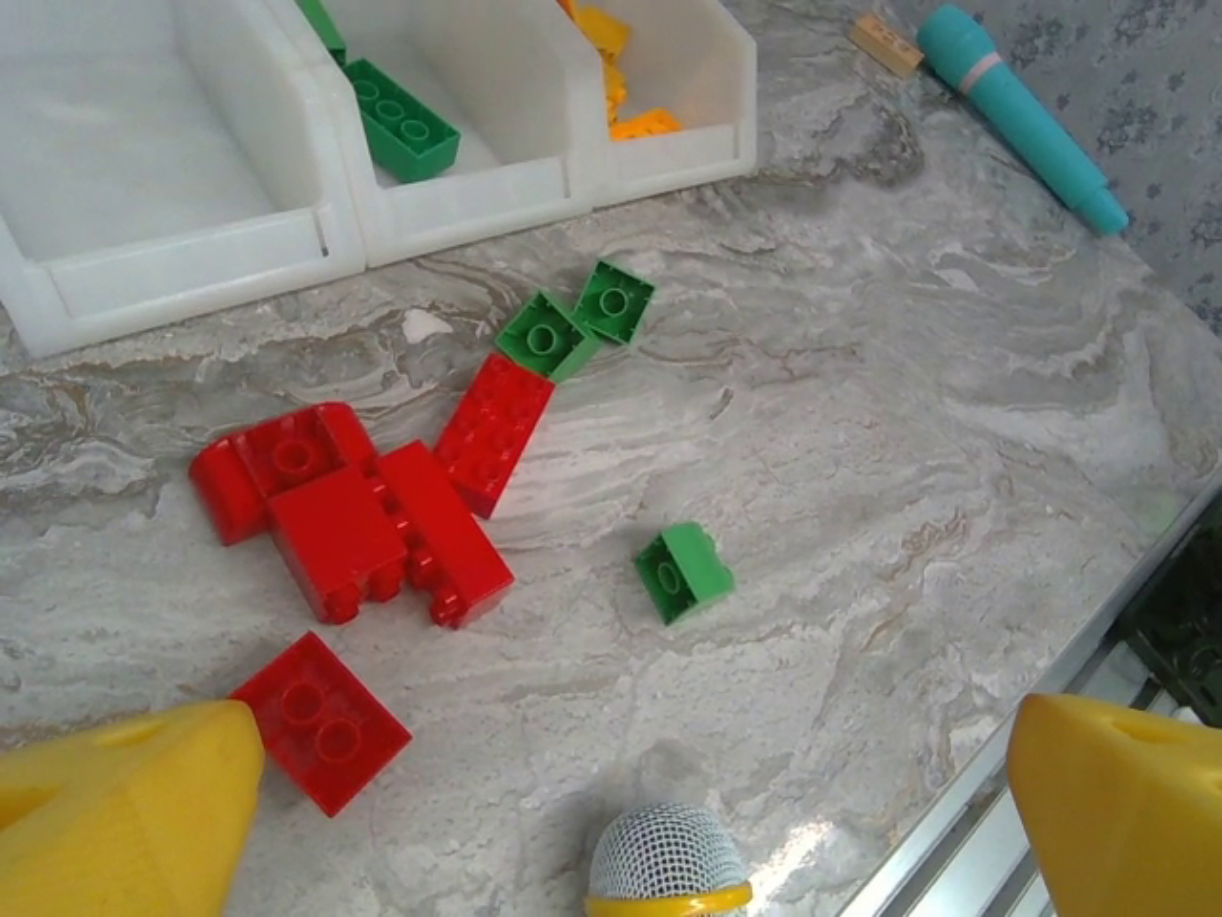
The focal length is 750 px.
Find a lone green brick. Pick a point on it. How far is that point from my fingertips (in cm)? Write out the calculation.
Where the fingertips would meet: at (630, 741), depth ≈ 9.3 cm
Lone green brick: at (680, 568), depth ≈ 28.9 cm
Ahead = object depth - fingertip depth = 28.9 - 9.3 = 19.6 cm
Right of the fingertips ≈ 2.2 cm
Down from the fingertips ≈ 0.7 cm
Distance = √(ahead² + right² + down²) = √(19.6² + 2.2² + 0.7²) = 19.7 cm
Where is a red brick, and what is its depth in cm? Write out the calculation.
Position in the image: (319, 721)
Edge pixels: (264, 667), (372, 778)
Size in pixels = √((372 - 264)² + (778 - 667)²) = 155 px
Real size ≈ 4.8 cm
Distance = focal length × real size / size in pixels = 750 × 4.8 / 155 = 23.2 cm
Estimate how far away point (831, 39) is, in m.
0.611
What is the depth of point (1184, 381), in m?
0.544
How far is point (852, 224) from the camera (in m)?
0.493
